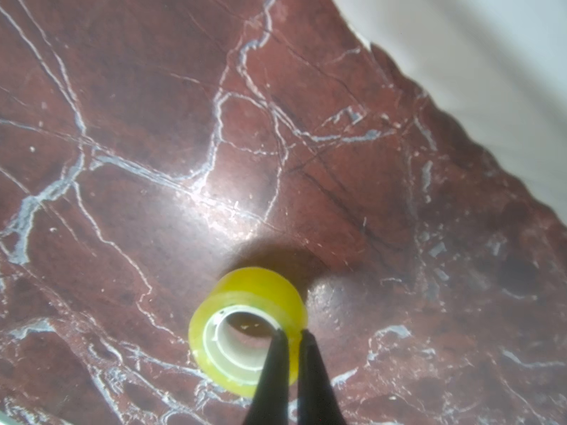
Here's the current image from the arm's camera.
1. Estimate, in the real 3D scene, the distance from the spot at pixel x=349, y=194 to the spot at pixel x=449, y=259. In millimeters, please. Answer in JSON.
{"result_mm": 52}
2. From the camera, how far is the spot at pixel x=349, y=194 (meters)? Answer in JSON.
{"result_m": 0.098}
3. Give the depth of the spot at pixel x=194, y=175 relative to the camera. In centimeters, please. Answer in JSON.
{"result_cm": 10.3}
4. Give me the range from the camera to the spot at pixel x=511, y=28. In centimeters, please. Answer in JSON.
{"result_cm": 7.2}
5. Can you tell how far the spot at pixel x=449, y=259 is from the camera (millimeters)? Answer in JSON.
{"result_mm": 102}
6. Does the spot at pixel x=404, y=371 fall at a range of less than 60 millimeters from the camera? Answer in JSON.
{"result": false}
